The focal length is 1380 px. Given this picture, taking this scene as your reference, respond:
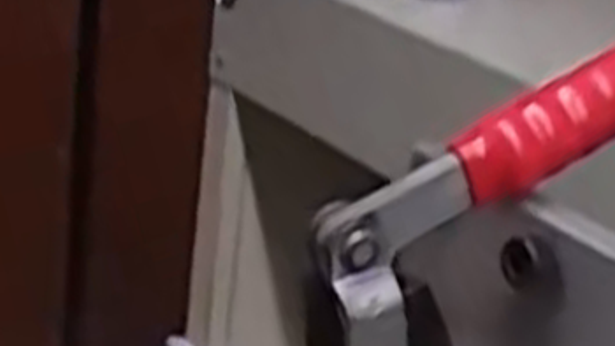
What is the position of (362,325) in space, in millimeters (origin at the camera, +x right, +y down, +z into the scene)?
(12, 33, 301)

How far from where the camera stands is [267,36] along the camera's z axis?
59.7cm

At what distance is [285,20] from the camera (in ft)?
1.949

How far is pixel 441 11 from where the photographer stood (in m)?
0.573

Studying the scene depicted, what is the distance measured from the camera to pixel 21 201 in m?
0.581

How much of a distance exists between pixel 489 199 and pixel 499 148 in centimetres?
1.4

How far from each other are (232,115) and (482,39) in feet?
0.384

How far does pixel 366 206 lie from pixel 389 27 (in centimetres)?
28.4

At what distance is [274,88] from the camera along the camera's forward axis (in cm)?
61.4

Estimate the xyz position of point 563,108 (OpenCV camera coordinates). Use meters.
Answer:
(0.059, -0.015, 0.313)

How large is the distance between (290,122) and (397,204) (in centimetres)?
33.5

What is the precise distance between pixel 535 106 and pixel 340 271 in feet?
0.192

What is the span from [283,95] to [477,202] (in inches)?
12.21

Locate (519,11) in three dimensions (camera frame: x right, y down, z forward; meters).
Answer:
(0.095, -0.073, 0.618)

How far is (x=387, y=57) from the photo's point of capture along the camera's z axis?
0.606 metres

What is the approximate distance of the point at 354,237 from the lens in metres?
0.298

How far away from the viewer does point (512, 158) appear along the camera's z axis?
0.310 m

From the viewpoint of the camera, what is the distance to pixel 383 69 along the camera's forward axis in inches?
24.19
